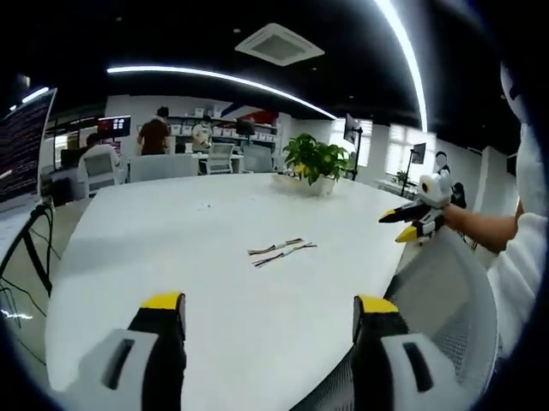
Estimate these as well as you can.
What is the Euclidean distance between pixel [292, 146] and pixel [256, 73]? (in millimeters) 3700 mm
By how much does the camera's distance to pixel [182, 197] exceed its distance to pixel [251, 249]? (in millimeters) 288 mm
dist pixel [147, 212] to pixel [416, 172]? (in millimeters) 5865 mm
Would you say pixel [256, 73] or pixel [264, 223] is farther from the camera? pixel [256, 73]
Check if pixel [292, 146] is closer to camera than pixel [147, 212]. no
